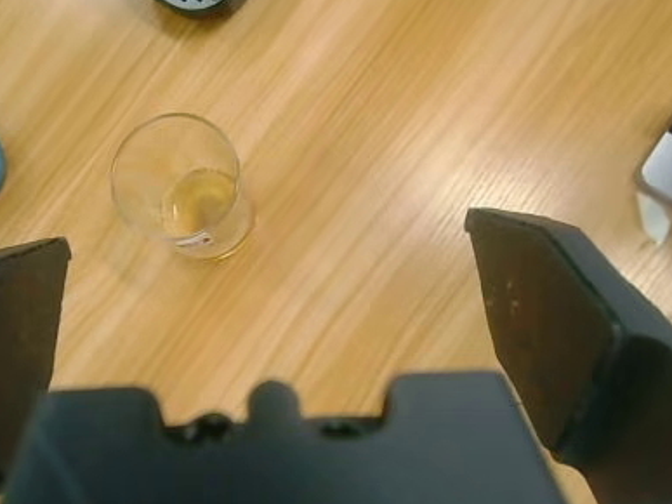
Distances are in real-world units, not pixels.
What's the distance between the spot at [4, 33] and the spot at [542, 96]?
0.395 metres

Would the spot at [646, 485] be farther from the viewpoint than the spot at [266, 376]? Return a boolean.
False

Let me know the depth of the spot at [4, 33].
0.375 metres

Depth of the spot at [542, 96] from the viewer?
0.368 metres

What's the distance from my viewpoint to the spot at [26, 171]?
0.355 metres

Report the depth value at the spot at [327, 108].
0.365 metres

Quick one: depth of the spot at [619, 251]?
0.350 metres

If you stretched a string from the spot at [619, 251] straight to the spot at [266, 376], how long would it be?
0.237 metres

